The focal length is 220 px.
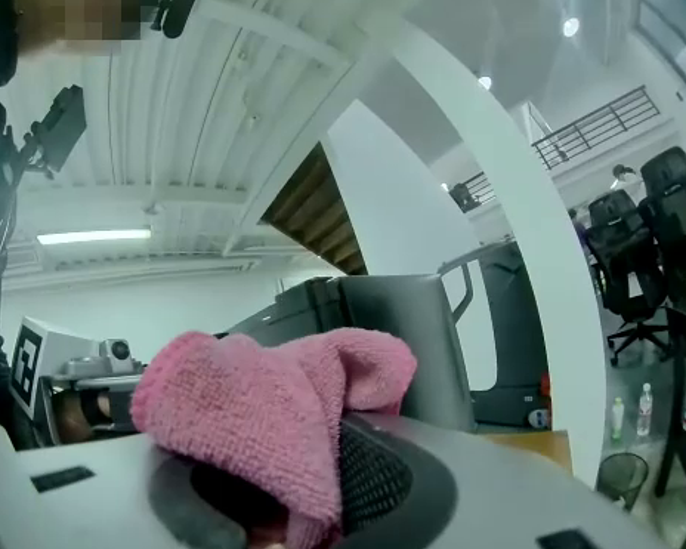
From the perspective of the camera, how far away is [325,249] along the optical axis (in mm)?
3234

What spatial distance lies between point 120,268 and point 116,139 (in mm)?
1859

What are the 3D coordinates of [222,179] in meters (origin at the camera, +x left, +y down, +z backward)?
(1.261, -1.061, -2.122)

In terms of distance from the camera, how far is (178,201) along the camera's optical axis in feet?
6.04

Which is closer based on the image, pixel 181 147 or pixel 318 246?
pixel 181 147

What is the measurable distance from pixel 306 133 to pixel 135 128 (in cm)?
139.1

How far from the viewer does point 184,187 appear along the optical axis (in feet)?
6.26

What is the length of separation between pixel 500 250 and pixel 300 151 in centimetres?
172.2

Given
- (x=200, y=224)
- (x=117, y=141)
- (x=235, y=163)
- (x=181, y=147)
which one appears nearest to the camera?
(x=117, y=141)

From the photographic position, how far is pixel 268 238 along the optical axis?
3.45m

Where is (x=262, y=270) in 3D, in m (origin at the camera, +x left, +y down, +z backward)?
(1.535, -0.102, -4.098)

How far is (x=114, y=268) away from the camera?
2034mm

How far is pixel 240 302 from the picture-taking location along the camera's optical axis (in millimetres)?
3561

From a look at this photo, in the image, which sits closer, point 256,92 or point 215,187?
point 256,92

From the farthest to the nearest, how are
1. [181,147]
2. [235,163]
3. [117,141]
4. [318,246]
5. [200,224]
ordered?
1. [318,246]
2. [200,224]
3. [235,163]
4. [181,147]
5. [117,141]

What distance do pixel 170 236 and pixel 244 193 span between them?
1304 mm

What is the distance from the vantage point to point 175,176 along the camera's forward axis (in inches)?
69.38

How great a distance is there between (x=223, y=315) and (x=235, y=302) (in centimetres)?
32.4

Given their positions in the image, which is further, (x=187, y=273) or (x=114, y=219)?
(x=187, y=273)

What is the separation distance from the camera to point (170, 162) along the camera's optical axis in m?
1.59

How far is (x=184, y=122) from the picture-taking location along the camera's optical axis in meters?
1.32

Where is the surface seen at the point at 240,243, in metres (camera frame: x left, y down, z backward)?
(1.560, -0.504, -3.196)

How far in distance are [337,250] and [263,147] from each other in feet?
5.83
